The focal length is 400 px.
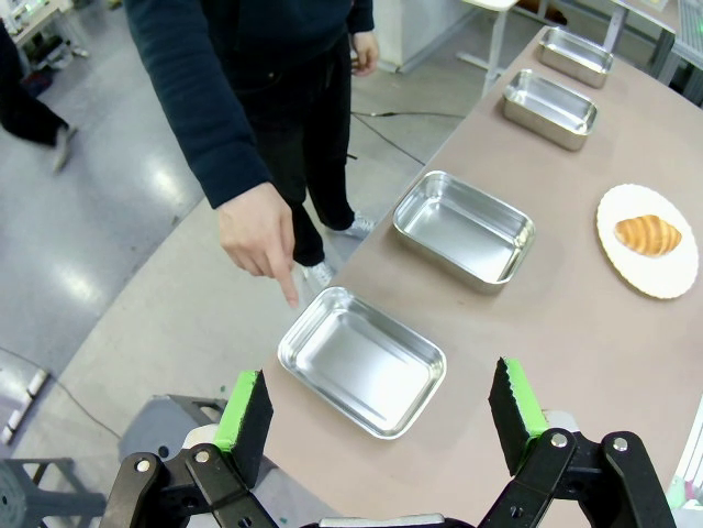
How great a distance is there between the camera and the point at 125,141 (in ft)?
6.965

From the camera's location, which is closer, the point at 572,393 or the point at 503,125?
the point at 572,393

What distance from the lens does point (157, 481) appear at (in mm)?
81

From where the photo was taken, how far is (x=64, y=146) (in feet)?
6.865

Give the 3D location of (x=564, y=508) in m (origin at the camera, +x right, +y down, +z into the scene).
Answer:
(0.271, 0.305, 0.395)

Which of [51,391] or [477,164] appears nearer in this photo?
[477,164]

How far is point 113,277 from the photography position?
1.683 m

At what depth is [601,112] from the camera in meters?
0.699

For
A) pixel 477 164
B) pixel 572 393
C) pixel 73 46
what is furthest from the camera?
pixel 73 46

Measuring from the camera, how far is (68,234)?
1.837m

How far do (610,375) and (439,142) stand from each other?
1.579 meters

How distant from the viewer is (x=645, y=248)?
524 mm

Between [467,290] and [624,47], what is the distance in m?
3.228

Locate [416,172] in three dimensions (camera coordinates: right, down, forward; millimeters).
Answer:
(297, -446, 1773)

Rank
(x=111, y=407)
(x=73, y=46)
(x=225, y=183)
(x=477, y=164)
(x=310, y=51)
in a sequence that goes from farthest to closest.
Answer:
(x=73, y=46) > (x=111, y=407) > (x=310, y=51) > (x=477, y=164) > (x=225, y=183)

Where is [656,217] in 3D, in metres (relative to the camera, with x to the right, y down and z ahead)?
(0.505, -0.087, 0.523)

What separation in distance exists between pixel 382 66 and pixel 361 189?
94.8cm

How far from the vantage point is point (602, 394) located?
0.456 meters

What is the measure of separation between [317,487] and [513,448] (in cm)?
41.3

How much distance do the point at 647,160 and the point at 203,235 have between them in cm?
169.2

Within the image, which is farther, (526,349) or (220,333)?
(220,333)

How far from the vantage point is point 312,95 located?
83.7 centimetres

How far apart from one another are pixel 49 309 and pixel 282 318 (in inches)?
50.74
